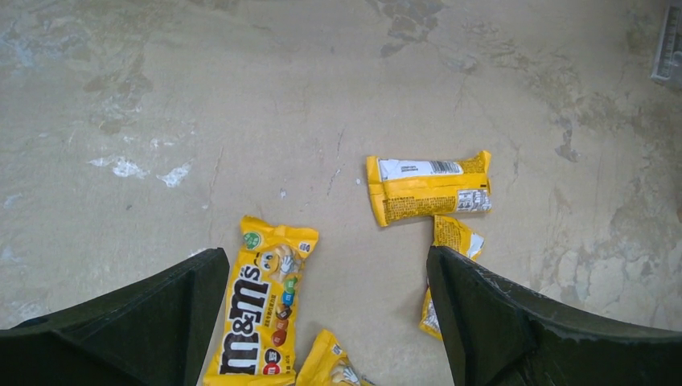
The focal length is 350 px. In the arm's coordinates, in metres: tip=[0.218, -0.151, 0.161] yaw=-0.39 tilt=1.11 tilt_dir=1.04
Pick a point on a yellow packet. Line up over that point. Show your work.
Yellow packet: at (417, 188)
Going straight down, the gripper lands at: (288, 268)
Gap right in the image ≈ 0.114 m
Gap up in the image ≈ 0.074 m
Image right, in the arm's axes = (cos(yaw), sin(yaw)) = (cos(-0.39), sin(-0.39)) = (0.925, -0.380)
Image up, in the arm's axes = (-sin(yaw), cos(yaw)) = (0.380, 0.925)
Move = gap right × image right + gap up × image up = 0.114 × (0.925, -0.380) + 0.074 × (0.380, 0.925) = (0.134, 0.025) m
New position = tip + move = (0.218, -0.151) + (0.134, 0.025) = (0.352, -0.126) m
Length of the move = √(0.134² + 0.025²) = 0.136 m
Lined up before the move (within 0.02 m)? 0.136 ≥ 0.02, so no
